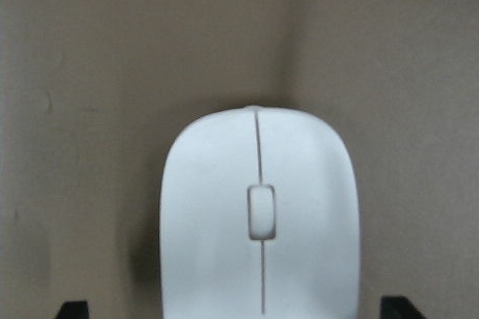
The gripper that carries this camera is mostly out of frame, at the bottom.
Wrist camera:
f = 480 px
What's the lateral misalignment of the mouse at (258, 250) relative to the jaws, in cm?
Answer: right by 0.6 cm
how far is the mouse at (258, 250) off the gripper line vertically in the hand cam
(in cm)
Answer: up by 2.8 cm
